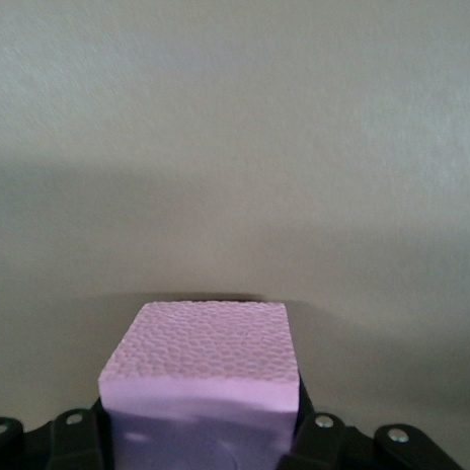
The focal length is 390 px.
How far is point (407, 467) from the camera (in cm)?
9.4
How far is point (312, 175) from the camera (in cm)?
17.2
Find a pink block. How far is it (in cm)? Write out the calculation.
Location: (199, 382)
Endpoints: (100, 394), (298, 394)
Span in the image = 298 - 100 = 198 px
Real span ≈ 5.8 cm
Distance = focal length × real span / span in the image = 390 × 5.8 / 198 = 11.4 cm
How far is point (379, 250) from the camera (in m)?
0.179
